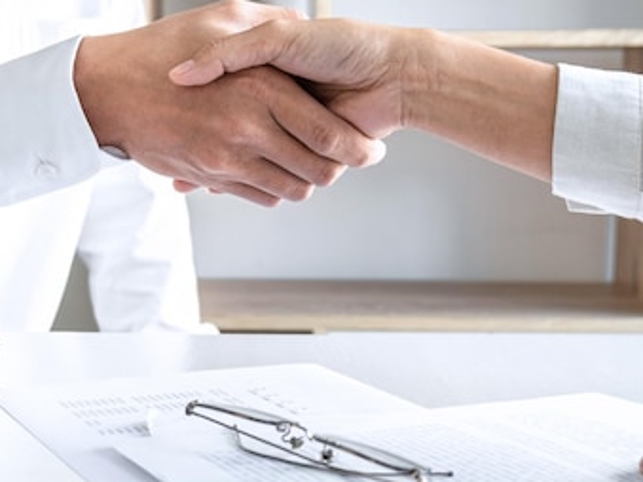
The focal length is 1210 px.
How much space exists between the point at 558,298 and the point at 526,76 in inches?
46.7

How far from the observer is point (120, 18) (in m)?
1.77

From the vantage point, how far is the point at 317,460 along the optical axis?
749 millimetres

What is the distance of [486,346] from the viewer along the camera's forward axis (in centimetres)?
120

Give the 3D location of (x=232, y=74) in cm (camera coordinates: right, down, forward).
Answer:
(-9, -16, 116)

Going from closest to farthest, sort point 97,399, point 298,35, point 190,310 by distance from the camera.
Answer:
point 97,399 < point 298,35 < point 190,310

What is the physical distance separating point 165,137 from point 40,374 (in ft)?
0.88

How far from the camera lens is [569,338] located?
1.27m

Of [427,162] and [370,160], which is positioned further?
[427,162]

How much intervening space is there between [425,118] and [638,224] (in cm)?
122

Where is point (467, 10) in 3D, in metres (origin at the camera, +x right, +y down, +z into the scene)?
(0.27, -0.42, 2.25)

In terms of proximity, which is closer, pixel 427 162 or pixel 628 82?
pixel 628 82

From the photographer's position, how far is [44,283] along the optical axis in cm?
166

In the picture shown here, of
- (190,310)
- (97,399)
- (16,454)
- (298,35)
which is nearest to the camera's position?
(16,454)

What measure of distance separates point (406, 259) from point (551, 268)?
0.27 meters

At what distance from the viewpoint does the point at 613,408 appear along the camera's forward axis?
936mm

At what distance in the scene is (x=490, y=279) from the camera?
233cm

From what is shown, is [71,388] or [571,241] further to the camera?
[571,241]

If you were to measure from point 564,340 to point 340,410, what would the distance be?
1.39ft

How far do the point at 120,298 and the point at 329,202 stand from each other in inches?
26.1

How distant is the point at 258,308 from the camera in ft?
6.52

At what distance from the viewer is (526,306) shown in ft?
6.78

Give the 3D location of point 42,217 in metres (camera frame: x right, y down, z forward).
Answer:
(-0.38, -0.03, 1.65)
